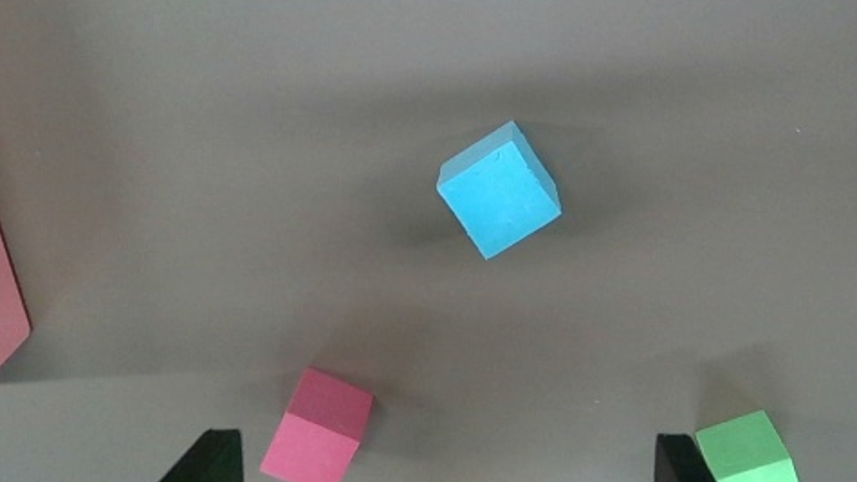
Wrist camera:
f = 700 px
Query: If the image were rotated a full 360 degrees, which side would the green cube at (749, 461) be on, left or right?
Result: right
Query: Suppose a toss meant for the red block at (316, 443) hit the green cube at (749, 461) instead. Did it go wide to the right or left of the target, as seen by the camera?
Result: right
